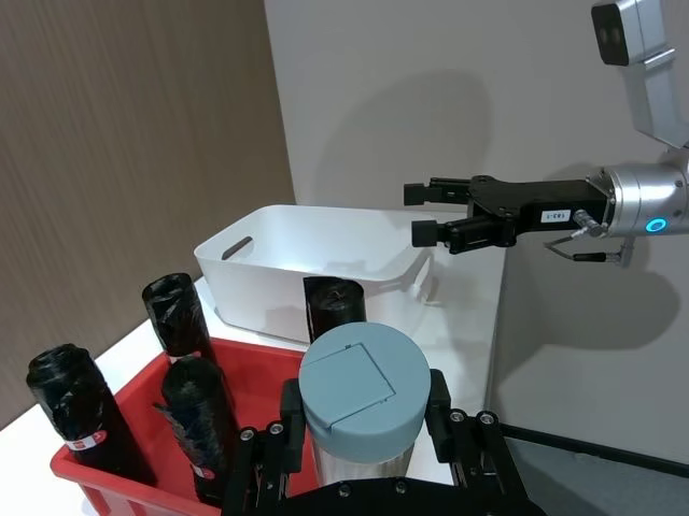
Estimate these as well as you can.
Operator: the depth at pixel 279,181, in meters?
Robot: 0.963 meters
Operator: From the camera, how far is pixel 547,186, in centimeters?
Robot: 33.7 centimeters
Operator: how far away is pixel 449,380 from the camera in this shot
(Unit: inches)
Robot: 18.7 inches
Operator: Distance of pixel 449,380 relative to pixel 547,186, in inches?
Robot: 9.6 inches
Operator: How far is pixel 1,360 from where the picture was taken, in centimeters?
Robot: 46.5 centimeters
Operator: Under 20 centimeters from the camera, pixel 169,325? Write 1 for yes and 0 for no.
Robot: 0
